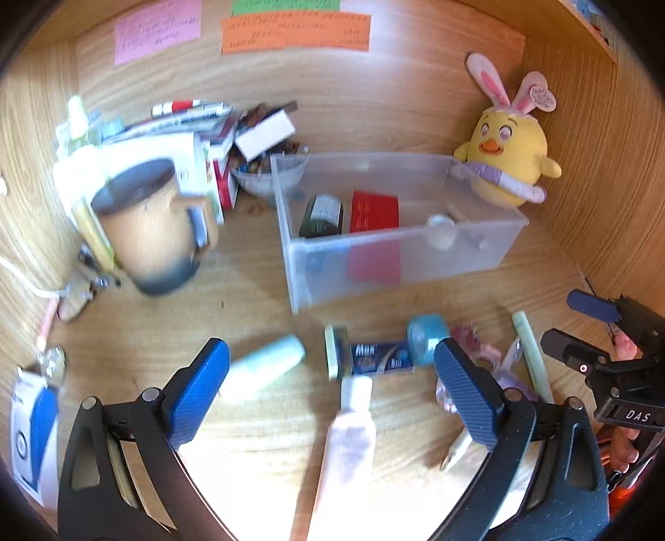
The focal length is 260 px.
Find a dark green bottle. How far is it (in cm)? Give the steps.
Position in the image: (322, 214)
Edges: (304, 215), (342, 218)
Apparent span = sqrt((342 - 304)^2 + (218 - 215)^2) = 38 px
Actual span ≈ 3.8 cm
Depth = focal length * actual span / apparent span = 260 * 3.8 / 38 = 26.0 cm
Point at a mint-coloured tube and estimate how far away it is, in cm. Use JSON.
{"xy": [266, 362], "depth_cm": 17.3}
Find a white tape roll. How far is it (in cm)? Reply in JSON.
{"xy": [443, 228], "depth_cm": 19.0}
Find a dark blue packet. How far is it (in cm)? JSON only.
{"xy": [380, 358], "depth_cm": 18.5}
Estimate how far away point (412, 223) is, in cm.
31.7
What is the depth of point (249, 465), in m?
0.128
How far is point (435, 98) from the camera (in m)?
0.338
